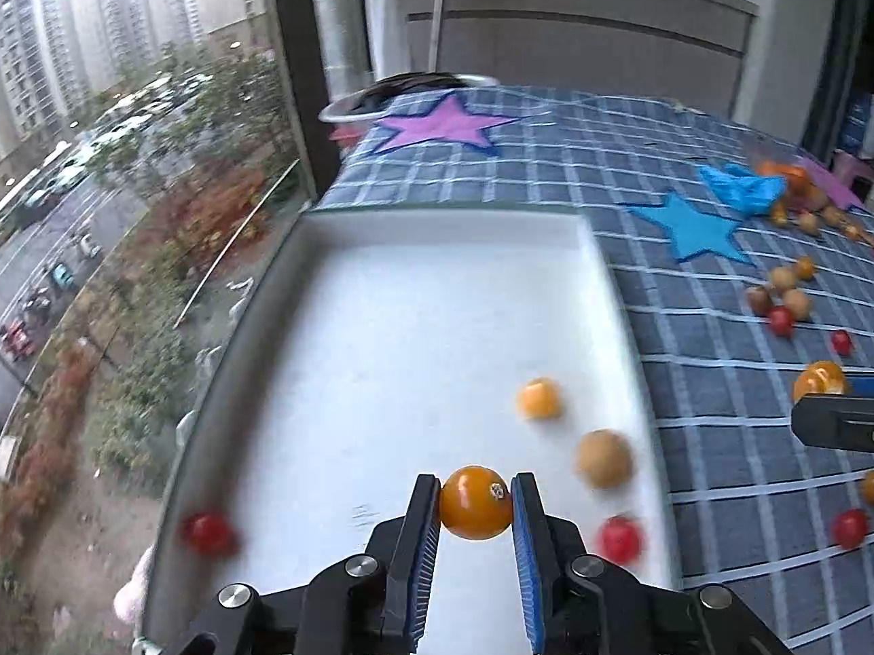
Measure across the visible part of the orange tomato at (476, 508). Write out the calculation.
Actual size ≈ 2.2 cm
Edges: (476, 465), (476, 540)
Size in pixels = 540 - 465 = 75 px
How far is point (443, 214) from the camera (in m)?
0.280
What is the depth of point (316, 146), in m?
0.897
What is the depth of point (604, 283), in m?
0.226
